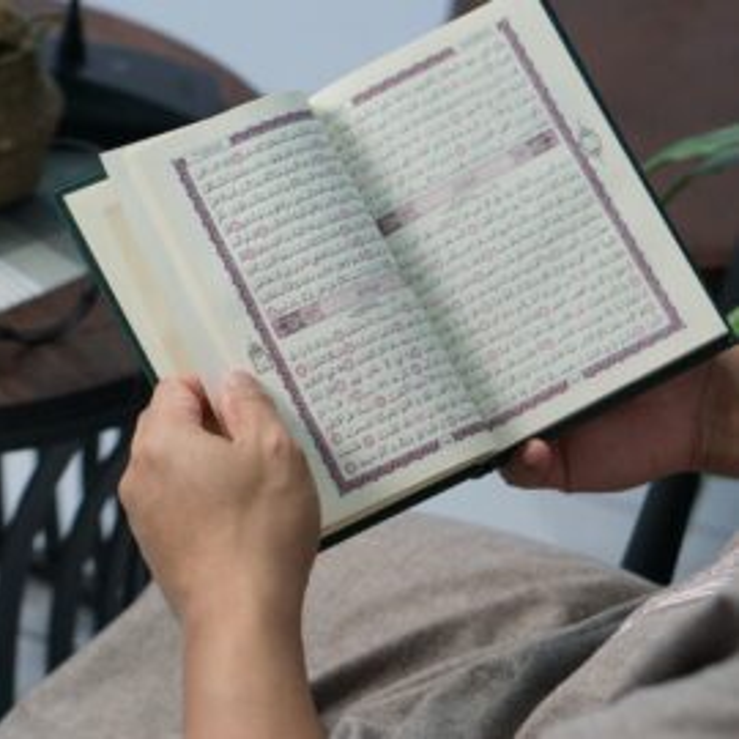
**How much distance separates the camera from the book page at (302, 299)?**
1.332 meters

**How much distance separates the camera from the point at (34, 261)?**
1.768 meters

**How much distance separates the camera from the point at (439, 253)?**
1.371 meters

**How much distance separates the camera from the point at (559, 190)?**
1.391 meters

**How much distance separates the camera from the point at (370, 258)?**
1.349 meters

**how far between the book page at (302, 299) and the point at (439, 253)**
0.085 meters

